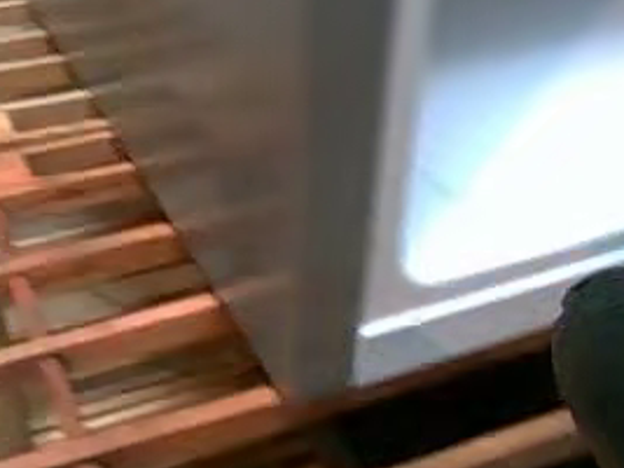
- direct distance the surface at (64, 277)–the surface at (241, 328): 0.079 meters
- the surface at (241, 328) depth estimate: 0.297 meters
- distant one of the surface at (195, 448), the surface at (52, 153): The surface at (52, 153)
